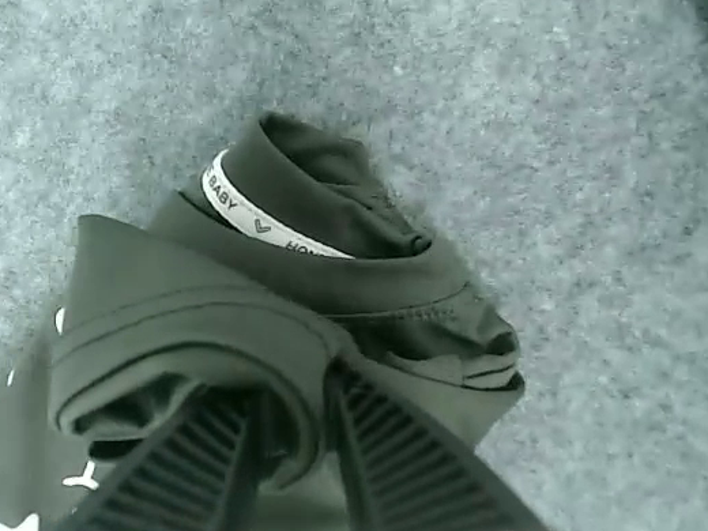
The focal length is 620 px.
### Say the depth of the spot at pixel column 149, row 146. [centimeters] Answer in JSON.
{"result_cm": 18.7}

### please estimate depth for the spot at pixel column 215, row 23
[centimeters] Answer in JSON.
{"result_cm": 18.1}

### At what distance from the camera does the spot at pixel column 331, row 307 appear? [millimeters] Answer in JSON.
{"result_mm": 154}

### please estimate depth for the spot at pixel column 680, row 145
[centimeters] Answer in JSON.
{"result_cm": 16.6}

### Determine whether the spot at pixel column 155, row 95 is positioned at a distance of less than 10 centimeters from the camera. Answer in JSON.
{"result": false}

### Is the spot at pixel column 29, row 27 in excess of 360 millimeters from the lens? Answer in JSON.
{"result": false}

